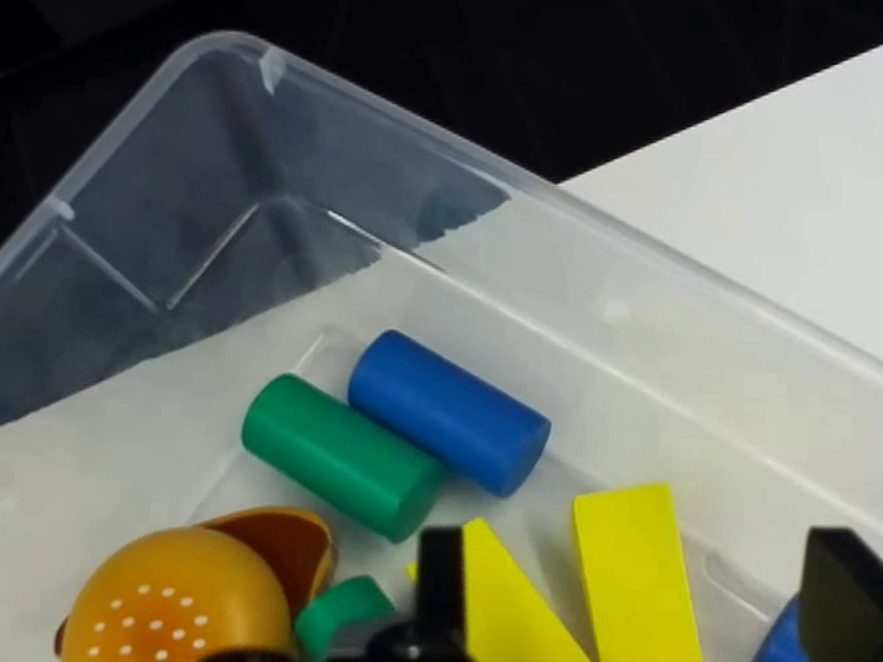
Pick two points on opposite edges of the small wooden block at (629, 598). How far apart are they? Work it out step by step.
Physical span ≈ 2.9 cm
Endpoints: (588, 606), (688, 588)
Span in the image = √((688 - 588)² + (606 - 588)²) = 102 px
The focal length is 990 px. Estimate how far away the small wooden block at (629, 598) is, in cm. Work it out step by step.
Depth = focal length · physical span / span in the image = 990 · 2.9 / 102 = 28.1 cm
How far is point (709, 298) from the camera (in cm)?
26.3
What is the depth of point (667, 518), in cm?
28.9
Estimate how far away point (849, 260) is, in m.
0.340
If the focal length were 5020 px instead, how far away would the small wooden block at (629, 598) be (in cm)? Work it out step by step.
Depth = focal length · physical span / span in the image = 5020 · 2.9 / 102 = 142.7 cm
